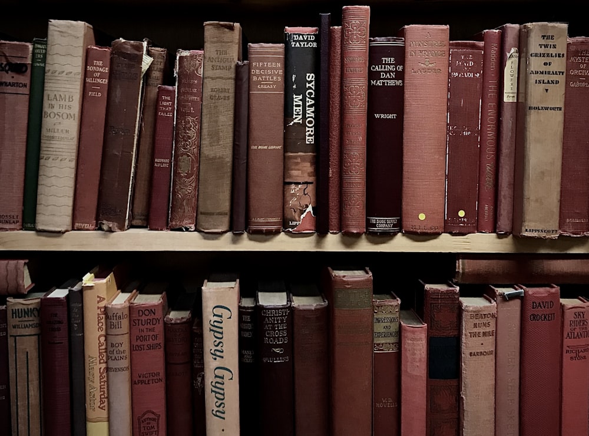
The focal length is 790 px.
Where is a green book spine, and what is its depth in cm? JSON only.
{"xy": [33, 133], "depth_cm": 79.6}
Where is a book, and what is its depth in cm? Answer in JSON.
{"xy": [355, 115], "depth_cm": 78.3}
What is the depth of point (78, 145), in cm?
79.6
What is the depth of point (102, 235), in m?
0.800
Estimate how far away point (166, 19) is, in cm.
96.3
